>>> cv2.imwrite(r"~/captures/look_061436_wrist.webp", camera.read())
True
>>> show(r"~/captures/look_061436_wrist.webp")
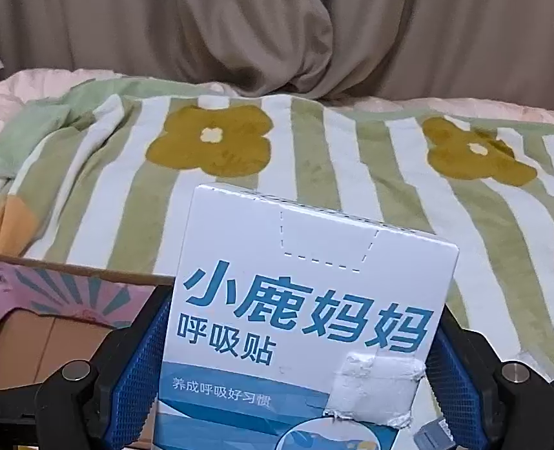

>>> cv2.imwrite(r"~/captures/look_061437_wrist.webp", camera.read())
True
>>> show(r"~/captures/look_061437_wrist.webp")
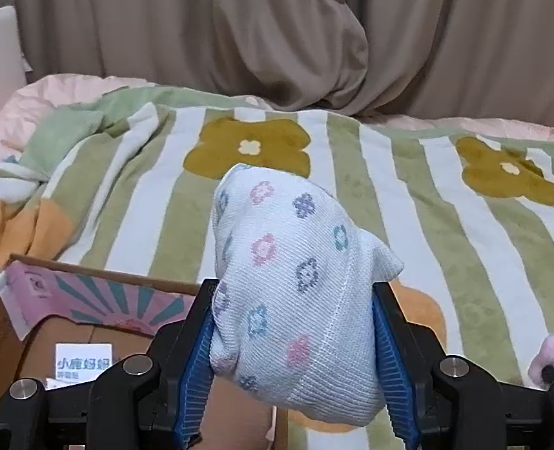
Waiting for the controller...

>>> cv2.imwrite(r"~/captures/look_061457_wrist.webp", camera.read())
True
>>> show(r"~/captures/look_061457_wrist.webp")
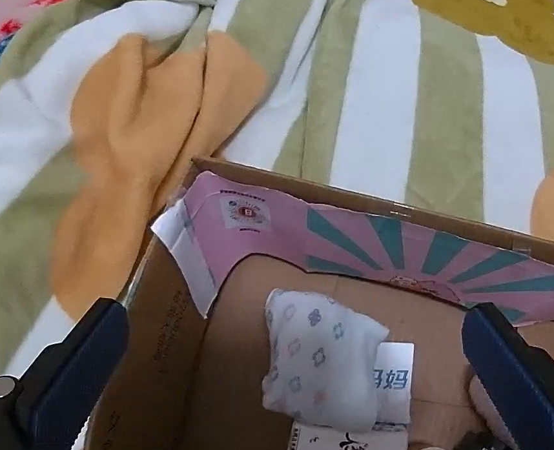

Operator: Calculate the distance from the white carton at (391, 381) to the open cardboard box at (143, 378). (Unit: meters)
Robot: 0.13 meters
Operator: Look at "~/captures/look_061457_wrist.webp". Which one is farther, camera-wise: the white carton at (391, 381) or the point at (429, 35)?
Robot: the point at (429, 35)
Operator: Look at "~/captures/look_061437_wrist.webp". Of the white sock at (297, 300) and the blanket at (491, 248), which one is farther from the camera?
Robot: the blanket
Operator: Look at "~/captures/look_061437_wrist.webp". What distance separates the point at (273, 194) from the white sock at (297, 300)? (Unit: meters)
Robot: 0.03 meters
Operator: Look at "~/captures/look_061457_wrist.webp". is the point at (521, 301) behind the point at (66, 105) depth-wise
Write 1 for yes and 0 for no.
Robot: 0
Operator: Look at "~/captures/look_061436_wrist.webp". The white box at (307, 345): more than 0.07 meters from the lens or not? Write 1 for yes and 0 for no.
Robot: 1
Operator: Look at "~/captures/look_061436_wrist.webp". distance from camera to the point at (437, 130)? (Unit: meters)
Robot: 0.80 meters
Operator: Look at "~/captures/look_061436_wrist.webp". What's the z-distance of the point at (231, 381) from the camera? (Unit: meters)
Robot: 0.09 meters
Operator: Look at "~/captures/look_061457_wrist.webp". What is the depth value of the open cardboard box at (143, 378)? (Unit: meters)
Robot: 0.18 meters
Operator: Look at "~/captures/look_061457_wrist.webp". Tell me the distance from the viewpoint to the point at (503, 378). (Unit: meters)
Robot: 0.08 meters
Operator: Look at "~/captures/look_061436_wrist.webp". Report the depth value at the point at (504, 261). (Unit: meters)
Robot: 0.51 meters
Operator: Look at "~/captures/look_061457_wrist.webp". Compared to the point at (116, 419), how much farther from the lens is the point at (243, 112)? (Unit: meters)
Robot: 0.18 meters
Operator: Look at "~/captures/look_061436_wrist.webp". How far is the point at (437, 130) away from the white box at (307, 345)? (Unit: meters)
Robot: 0.83 meters
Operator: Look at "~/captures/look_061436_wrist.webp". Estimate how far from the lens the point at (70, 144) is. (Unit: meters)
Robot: 0.66 meters
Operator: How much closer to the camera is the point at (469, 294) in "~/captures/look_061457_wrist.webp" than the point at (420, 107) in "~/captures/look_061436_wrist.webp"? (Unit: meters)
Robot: 0.74 meters
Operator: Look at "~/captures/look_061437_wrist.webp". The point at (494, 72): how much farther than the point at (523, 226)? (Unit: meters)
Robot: 0.39 meters
